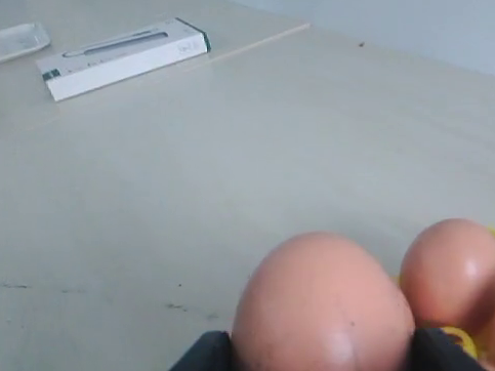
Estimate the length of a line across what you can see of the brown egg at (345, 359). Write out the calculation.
Real size ≈ 3.8 cm
Edge pixels: (234, 350), (407, 365)
Size in pixels = √((407 − 234)² + (365 − 350)²) = 174 px
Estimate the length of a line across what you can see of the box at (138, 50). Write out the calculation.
Real size ≈ 19.5 cm
Edge pixels: (45, 81), (201, 30)
Size in pixels = √((201 − 45)² + (81 − 30)²) = 164 px
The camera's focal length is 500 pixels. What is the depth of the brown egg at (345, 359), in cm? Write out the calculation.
Depth = focal length × real size ÷ size in pixels = 500 × 3.8 ÷ 174 = 10.9 cm
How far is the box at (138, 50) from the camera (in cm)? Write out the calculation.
Depth = focal length × real size ÷ size in pixels = 500 × 19.5 ÷ 164 = 59.5 cm
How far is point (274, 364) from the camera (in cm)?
10.3
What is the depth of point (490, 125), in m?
0.405
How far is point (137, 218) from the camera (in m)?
0.374
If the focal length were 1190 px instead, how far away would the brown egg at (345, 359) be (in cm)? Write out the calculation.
Depth = focal length × real size ÷ size in pixels = 1190 × 3.8 ÷ 174 = 26.0 cm
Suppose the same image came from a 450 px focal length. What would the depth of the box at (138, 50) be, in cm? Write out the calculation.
Depth = focal length × real size ÷ size in pixels = 450 × 19.5 ÷ 164 = 53.5 cm
